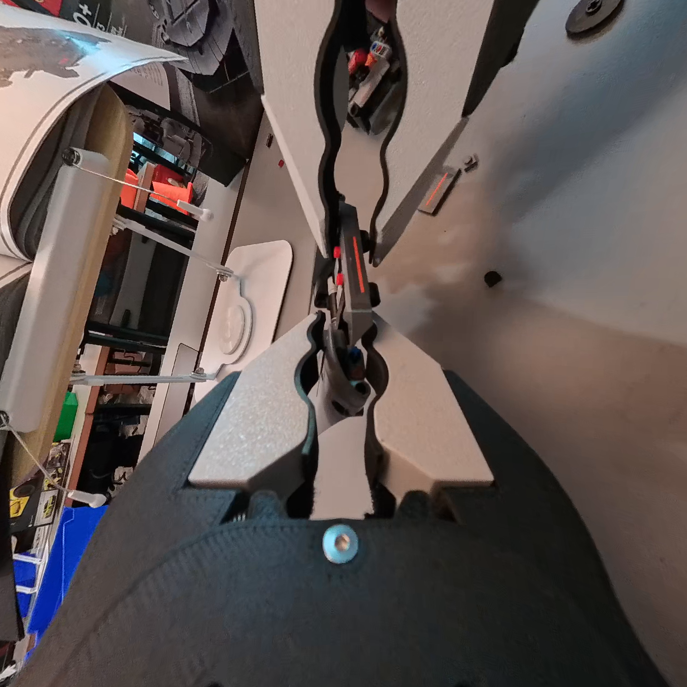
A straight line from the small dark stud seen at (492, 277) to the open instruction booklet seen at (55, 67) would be 33.3 centimetres long.
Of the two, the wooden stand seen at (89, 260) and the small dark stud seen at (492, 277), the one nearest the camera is the small dark stud.
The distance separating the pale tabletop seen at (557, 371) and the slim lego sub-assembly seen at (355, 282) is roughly 11.1 centimetres.
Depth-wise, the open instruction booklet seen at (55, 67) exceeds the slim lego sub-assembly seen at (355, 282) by 9.9 centimetres.
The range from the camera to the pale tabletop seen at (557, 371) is 13.9 centimetres.
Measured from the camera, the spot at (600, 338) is 13.1 centimetres away.
